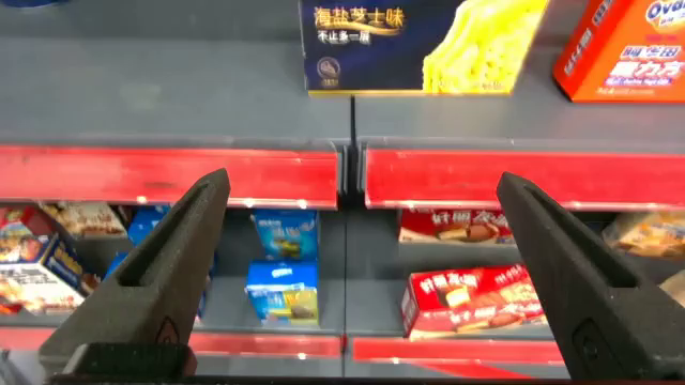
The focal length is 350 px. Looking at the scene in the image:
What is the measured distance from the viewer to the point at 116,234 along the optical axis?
0.649 meters

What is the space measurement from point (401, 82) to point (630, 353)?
0.761 feet

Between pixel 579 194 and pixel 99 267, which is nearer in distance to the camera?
pixel 579 194

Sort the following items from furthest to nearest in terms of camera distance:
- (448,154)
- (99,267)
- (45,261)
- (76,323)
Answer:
(99,267)
(45,261)
(448,154)
(76,323)

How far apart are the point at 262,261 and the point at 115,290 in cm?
42.8

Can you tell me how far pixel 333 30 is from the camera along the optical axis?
239mm

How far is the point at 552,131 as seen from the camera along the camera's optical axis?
0.249 meters

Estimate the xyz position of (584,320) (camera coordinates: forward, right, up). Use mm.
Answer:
(79, 56, -29)

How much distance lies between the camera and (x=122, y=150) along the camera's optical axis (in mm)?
243

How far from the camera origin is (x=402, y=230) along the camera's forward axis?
2.086ft

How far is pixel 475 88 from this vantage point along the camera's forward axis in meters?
0.271

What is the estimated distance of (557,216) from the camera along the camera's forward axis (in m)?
0.099

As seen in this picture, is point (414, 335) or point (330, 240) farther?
point (330, 240)

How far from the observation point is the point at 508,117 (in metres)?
0.259

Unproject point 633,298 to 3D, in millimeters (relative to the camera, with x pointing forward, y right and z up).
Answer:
(73, 61, -22)

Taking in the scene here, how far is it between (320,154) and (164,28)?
0.237 m

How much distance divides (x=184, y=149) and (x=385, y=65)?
15.5 cm

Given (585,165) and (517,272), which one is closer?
(585,165)

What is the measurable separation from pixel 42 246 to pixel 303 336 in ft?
1.274

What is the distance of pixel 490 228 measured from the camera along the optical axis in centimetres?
61.0

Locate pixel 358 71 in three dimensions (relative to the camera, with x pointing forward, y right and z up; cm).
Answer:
(26.0, 1.3, 9.0)

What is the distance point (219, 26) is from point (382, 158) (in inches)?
9.17

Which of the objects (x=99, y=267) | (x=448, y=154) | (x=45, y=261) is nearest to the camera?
(x=448, y=154)
